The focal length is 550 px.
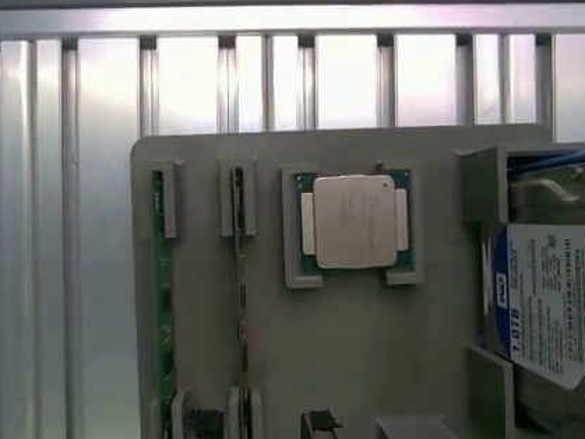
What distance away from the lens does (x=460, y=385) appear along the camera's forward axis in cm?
27.8

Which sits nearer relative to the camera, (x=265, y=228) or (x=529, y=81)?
(x=265, y=228)

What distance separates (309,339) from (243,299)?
0.038m

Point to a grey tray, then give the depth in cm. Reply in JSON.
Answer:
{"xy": [349, 357], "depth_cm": 27.2}

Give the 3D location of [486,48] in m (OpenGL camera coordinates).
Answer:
(0.097, 0.086, -0.288)

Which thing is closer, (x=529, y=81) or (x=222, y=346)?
(x=222, y=346)

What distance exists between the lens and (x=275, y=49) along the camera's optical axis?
0.911ft

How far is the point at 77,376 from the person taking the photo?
0.265 metres

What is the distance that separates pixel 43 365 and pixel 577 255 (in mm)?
239

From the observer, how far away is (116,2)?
27.1 cm

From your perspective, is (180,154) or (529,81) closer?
(180,154)

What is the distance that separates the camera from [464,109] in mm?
288

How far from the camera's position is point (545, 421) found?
222 millimetres

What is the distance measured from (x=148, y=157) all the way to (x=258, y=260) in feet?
0.243

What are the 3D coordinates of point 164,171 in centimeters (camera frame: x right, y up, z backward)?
(-5.8, 2.2, -24.3)

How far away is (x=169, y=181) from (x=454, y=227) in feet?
0.458

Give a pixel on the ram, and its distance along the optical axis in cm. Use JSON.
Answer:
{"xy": [240, 285], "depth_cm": 25.9}

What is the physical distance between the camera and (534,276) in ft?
0.743

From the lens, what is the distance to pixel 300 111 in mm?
279
